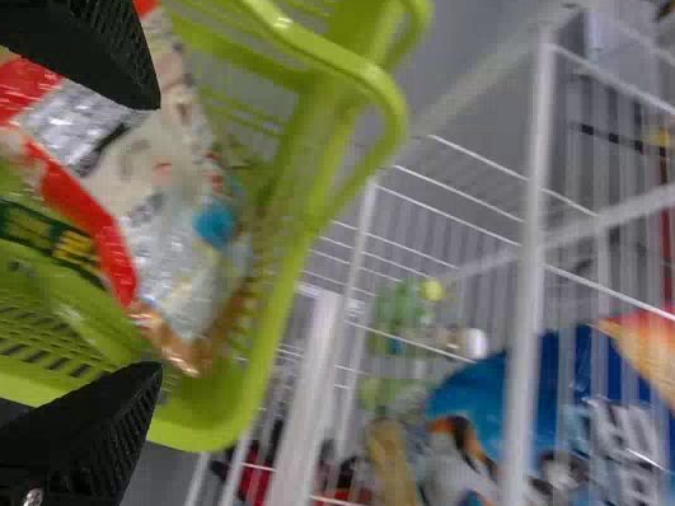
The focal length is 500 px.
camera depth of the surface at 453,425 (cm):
41.4
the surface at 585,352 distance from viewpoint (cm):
33.6
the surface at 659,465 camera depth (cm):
30.4
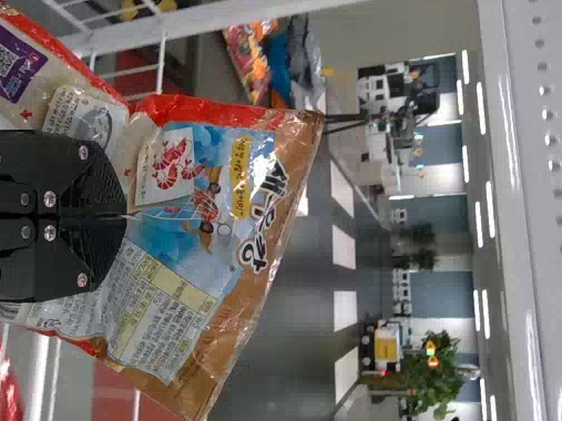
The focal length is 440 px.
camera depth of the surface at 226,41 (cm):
114.8
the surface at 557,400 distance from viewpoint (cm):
23.3
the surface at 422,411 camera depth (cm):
664.6
